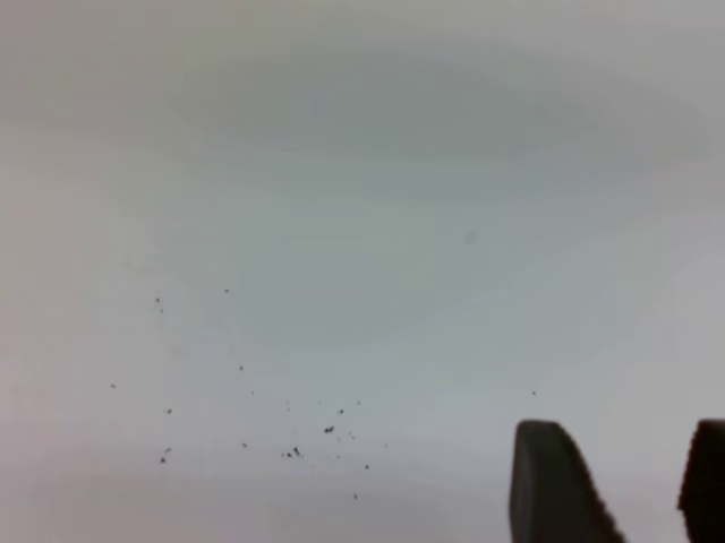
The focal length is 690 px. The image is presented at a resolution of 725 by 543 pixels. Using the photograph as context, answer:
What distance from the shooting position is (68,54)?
32.3 cm

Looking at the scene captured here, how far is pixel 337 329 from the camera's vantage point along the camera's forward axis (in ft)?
0.998

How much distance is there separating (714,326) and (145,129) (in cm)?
28.3

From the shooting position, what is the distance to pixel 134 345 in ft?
0.957

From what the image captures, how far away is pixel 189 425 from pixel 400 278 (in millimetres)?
113

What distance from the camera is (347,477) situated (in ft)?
0.937

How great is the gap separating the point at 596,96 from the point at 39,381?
0.295 m

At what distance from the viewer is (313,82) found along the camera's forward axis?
0.336 metres

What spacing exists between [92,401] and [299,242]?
111 mm

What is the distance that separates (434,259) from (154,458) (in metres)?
0.150

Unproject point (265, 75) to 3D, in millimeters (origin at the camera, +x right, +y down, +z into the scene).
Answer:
(-41, -105, 334)

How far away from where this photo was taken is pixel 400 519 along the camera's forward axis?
285mm

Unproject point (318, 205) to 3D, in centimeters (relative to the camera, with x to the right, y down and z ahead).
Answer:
(-1.5, -4.1, 32.4)

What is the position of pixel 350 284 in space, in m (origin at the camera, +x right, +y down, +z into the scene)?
(0.000, -0.003, 0.312)

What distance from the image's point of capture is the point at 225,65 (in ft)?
1.090

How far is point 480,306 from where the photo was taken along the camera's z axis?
0.316 metres

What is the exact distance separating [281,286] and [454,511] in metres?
0.122

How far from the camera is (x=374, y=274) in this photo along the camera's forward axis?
1.035 feet
